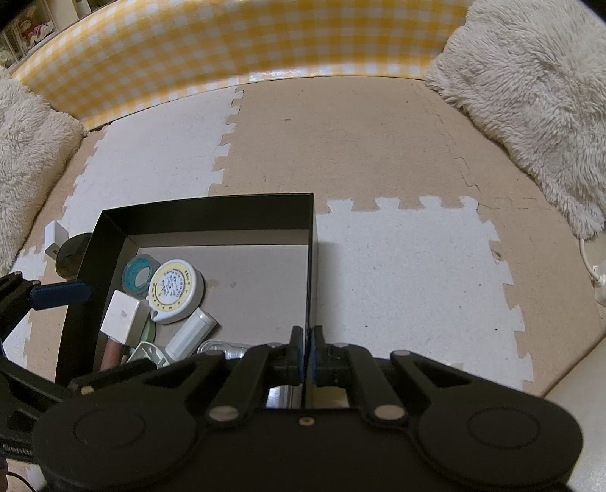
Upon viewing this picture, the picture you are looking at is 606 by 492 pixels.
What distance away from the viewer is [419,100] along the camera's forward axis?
1.157 ft

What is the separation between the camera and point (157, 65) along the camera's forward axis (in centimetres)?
33.3

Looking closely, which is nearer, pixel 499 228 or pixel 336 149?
pixel 499 228

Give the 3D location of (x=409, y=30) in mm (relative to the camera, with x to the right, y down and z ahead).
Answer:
(154, -358, 303)

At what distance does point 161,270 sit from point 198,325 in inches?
2.66

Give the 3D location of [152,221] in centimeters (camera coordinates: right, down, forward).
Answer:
(-14.0, -3.7, 22.3)

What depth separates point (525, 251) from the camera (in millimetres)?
233

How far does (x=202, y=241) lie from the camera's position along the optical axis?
0.819 ft

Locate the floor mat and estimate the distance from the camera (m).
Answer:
(398,265), 0.237 m

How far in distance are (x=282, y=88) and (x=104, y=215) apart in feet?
1.066

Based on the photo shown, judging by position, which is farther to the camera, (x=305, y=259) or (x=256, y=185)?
(x=256, y=185)

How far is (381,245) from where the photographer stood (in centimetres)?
24.7

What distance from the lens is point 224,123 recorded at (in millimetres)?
351

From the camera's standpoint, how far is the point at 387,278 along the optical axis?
0.232 metres

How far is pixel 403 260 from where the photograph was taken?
239mm

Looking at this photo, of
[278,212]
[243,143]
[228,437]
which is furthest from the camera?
[243,143]

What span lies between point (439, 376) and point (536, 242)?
10.81 inches

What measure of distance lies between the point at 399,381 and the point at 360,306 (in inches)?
5.83
